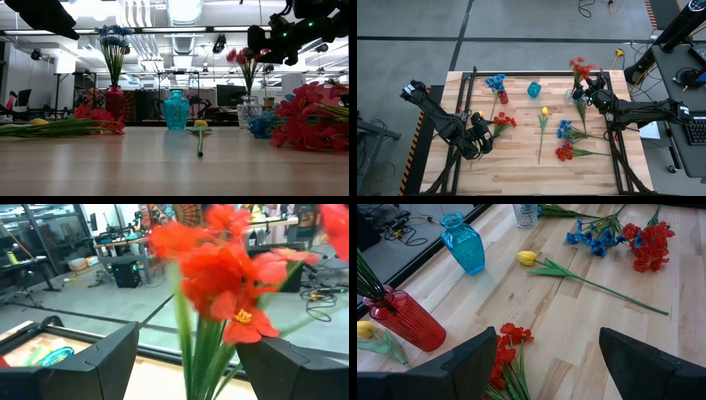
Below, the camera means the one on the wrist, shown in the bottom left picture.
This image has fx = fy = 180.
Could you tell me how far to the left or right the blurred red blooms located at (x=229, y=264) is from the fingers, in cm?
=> 1.4 cm right.
